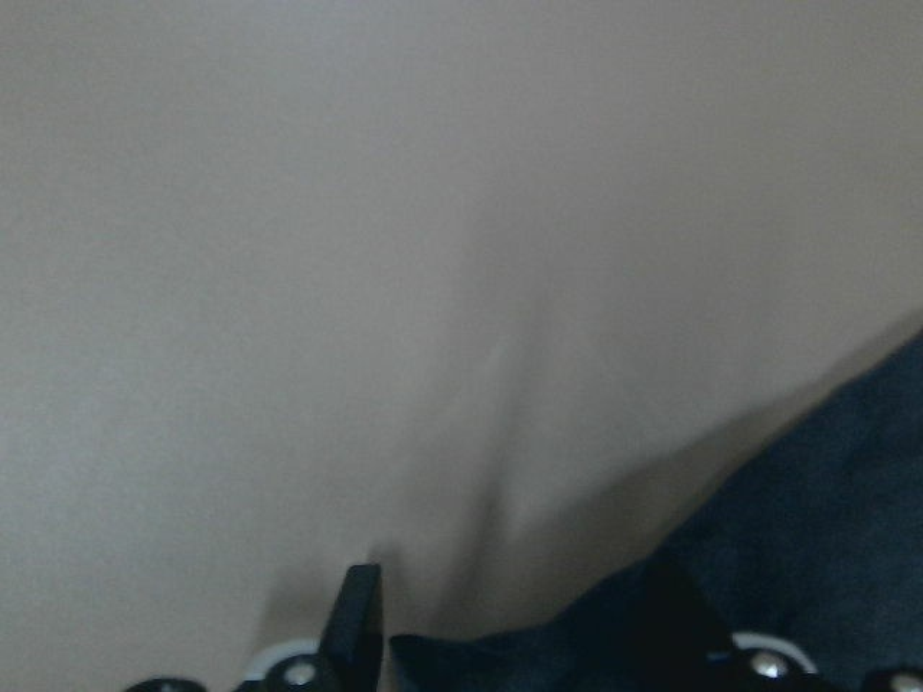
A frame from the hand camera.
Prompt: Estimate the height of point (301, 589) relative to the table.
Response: 0.000m.

